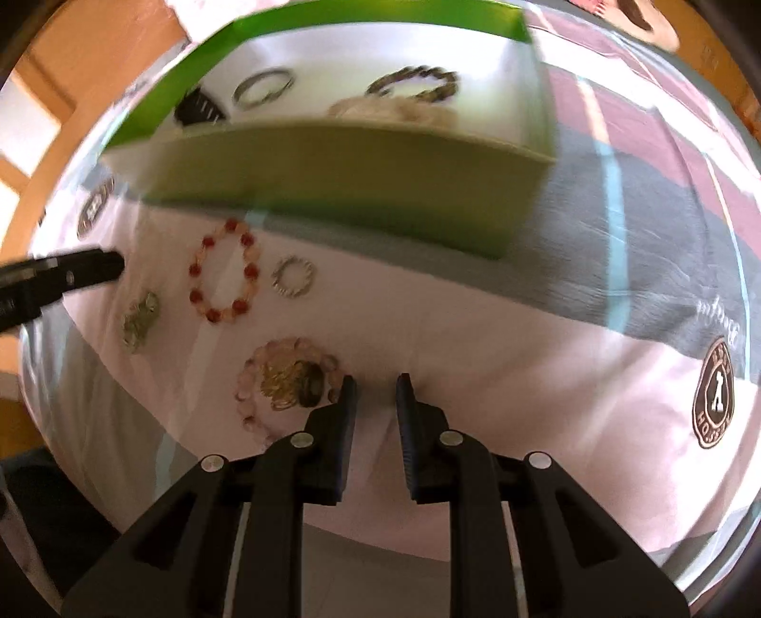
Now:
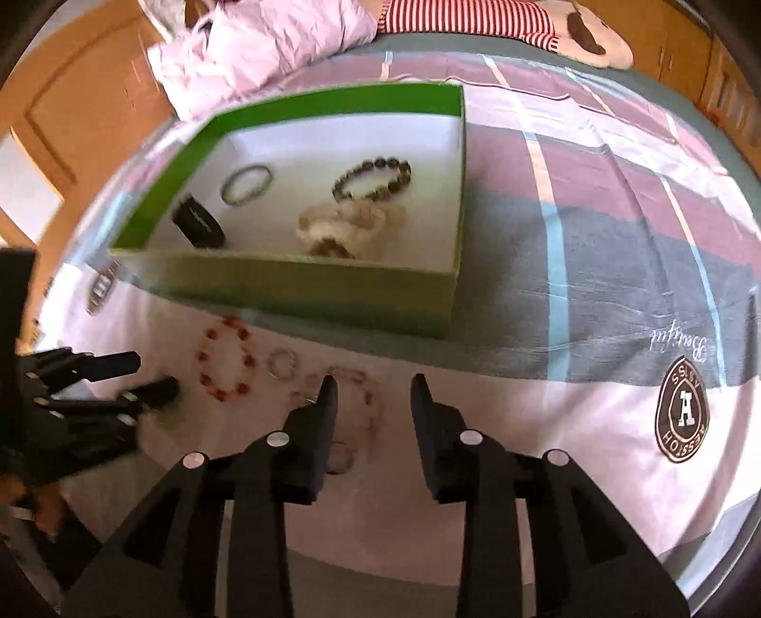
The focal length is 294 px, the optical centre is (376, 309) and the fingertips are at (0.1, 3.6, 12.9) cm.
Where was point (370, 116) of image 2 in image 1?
[415, 27]
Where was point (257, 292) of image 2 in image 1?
[270, 187]
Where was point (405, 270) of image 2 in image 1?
[483, 145]
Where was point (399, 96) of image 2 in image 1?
[450, 8]
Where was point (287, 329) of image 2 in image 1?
[304, 234]
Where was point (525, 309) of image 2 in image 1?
[585, 243]
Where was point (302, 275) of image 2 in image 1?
[333, 154]
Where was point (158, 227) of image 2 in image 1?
[160, 128]
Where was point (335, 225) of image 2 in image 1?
[375, 112]
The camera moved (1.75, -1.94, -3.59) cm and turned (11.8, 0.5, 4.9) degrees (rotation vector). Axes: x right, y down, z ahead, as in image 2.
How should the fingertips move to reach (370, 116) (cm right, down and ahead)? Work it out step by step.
Same point in image 1: (415, 27)
Lens distortion: too large to triangulate
Depth ≈ 24.3 cm
Right of the camera ≈ -0.5 cm
Down from the camera ≈ -19.0 cm
Offset = (right, down, depth) − fingertips = (-0.5, -19.0, 24.3) − (0.1, 3.6, 12.9) = (-0.6, -22.6, 11.4) cm
Between the fingers? no
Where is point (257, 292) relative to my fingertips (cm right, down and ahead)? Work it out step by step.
Same point in image 1: (270, 187)
Lens distortion: too large to triangulate
Depth ≈ 17.2 cm
Right of the camera ≈ -7.4 cm
Down from the camera ≈ -1.1 cm
Offset = (right, down, depth) − fingertips = (-7.4, -1.1, 17.2) − (0.1, 3.6, 12.9) = (-7.5, -4.7, 4.3) cm
Between the fingers? no
